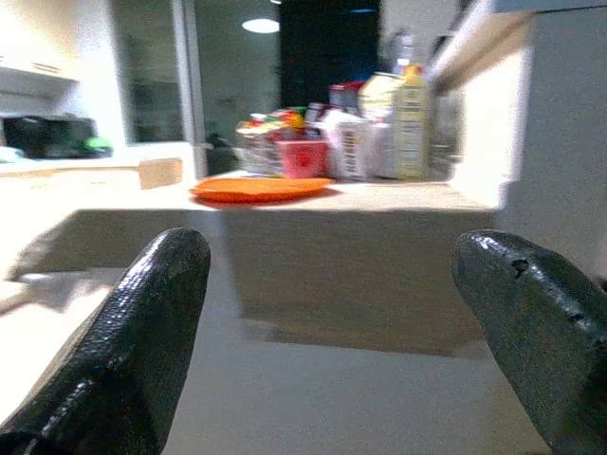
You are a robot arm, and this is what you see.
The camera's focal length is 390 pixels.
<question>What's the camera's distance to the surface at <139, 434> (millimetres)? Digits only.</question>
<answer>63</answer>
<question>Which is closest to the camera between the surface at <583, 194> and the surface at <191, 207>?</question>
<answer>surface at <583, 194></answer>
<question>What is the depth value of the surface at <285, 279> (millimetres)? Digits only.</question>
<answer>503</answer>
<question>Tell me if the surface at <303, 299> is nearer to the camera than 360mm. (Y/N)</question>
<answer>N.</answer>
<question>depth of the surface at <61, 216>
In millimetres, please. Digits only.</question>
<answer>562</answer>
<question>What's the z-distance of the surface at <24, 293> from the camera (millimetres)? Digits only.</question>
<answer>573</answer>
